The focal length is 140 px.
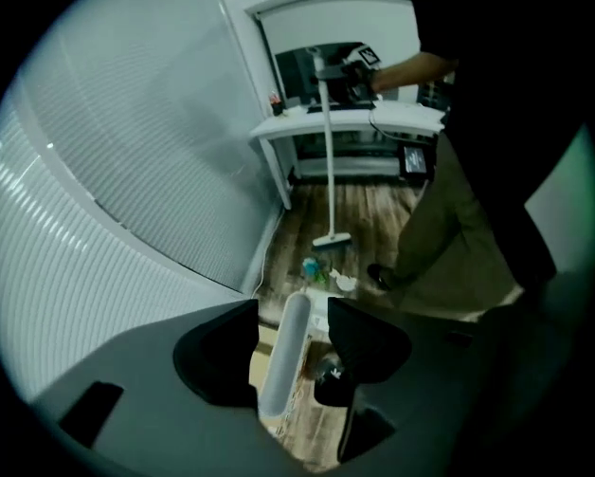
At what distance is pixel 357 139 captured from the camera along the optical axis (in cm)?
152.7

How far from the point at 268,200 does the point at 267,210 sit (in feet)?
0.293

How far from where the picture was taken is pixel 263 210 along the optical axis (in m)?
1.096

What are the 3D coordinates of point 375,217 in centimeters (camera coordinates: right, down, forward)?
(64.3, -16.9, 108.6)

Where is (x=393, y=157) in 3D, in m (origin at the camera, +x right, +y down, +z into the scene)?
(1.067, -0.885, 1.280)

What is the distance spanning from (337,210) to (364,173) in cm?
61.8

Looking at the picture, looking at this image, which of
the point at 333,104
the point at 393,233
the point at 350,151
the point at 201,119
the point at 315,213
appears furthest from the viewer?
the point at 350,151

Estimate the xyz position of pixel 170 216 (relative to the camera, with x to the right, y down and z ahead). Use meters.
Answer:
(-0.463, -0.077, 0.412)

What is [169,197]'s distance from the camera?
0.400 metres

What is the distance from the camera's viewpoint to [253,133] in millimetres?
725

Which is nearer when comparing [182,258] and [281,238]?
[182,258]

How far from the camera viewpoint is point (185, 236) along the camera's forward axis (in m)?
0.483

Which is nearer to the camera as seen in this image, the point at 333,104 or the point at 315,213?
the point at 333,104

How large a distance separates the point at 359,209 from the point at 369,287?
657 millimetres

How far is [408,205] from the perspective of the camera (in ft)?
3.534

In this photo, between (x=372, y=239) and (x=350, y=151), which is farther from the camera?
(x=350, y=151)

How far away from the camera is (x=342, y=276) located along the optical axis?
2.988 ft

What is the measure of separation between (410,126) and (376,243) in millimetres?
765

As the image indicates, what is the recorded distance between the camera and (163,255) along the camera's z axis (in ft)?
1.282

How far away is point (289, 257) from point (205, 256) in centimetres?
59.4

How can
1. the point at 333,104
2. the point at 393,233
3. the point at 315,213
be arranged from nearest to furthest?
1. the point at 333,104
2. the point at 393,233
3. the point at 315,213

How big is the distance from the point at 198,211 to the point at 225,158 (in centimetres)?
32.7

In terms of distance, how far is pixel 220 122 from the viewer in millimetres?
553
